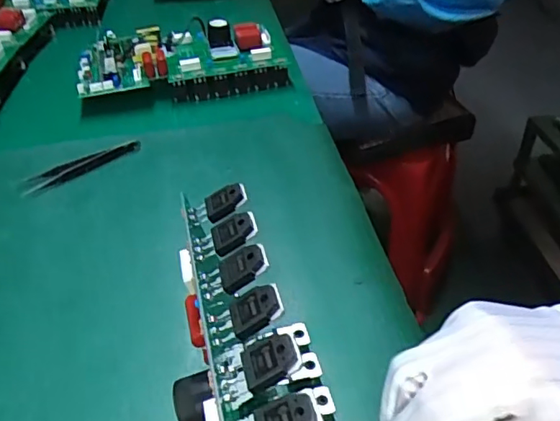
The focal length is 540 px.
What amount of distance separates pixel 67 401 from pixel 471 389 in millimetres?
220

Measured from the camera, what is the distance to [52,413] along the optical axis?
301 millimetres

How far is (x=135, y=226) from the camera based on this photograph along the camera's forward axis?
0.423m

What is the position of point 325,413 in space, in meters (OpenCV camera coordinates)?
(0.024, 0.106, 0.282)

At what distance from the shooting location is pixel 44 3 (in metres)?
0.756

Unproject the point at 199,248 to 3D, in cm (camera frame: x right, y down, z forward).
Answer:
(-3.5, 1.6, 23.2)

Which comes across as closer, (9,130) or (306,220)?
(306,220)

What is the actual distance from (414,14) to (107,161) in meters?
0.489

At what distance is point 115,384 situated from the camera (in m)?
0.313

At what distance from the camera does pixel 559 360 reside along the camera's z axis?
231mm

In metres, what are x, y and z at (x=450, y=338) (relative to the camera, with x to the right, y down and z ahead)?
(0.080, 0.060, 0.253)

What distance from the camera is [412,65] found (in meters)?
0.854

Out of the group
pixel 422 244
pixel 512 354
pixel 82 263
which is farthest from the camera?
pixel 422 244

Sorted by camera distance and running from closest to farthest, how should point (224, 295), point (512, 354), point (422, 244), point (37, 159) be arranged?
point (224, 295)
point (512, 354)
point (37, 159)
point (422, 244)

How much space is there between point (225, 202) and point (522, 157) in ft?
3.979

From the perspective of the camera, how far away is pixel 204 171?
0.473 metres

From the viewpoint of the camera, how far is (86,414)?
0.983 ft

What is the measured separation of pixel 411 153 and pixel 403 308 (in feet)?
2.196

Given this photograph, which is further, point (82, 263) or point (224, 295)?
point (82, 263)

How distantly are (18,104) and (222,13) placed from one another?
39.3 cm

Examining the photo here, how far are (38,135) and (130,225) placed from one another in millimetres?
192

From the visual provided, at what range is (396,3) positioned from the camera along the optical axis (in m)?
0.744
